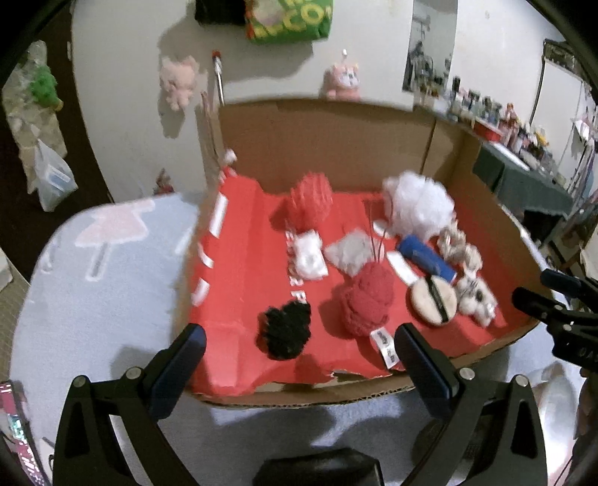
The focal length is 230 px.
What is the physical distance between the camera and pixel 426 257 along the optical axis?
0.740ft

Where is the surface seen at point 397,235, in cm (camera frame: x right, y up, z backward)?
(12.2, 3.0, -26.8)

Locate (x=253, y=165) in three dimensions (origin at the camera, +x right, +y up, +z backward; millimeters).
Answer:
(-59, 120, -273)

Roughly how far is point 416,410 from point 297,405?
0.357ft

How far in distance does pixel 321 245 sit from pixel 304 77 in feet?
3.289

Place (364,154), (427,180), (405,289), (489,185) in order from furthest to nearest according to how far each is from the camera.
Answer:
1. (489,185)
2. (364,154)
3. (427,180)
4. (405,289)

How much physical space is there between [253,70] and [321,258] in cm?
102.6

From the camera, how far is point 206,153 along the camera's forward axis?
1.047 metres

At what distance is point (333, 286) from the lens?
0.712 feet

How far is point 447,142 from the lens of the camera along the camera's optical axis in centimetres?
25.2

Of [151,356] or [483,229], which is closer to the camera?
[151,356]

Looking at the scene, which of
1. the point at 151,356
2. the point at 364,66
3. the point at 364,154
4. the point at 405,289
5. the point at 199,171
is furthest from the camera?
the point at 199,171

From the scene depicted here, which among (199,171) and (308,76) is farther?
(199,171)

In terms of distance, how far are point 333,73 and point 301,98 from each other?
0.866 m

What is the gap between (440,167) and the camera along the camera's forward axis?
286 millimetres

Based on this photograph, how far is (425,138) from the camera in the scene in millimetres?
252

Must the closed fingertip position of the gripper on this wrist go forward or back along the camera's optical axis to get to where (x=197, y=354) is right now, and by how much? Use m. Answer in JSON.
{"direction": "back", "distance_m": 0.037}

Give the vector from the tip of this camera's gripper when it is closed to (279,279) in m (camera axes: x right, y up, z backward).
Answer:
(-0.019, 0.016, -0.091)

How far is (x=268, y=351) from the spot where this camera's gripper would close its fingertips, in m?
0.061

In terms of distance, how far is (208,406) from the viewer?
0.144 meters

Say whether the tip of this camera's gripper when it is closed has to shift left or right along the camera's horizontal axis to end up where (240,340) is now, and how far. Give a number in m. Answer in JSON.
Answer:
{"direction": "left", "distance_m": 0.046}

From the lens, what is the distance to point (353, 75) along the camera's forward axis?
755 millimetres

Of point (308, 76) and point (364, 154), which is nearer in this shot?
point (364, 154)

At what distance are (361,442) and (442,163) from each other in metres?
0.366

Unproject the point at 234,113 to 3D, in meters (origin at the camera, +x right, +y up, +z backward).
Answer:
(-0.075, 0.167, -0.216)

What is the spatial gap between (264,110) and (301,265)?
7.10 inches

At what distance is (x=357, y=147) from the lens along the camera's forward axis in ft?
0.871
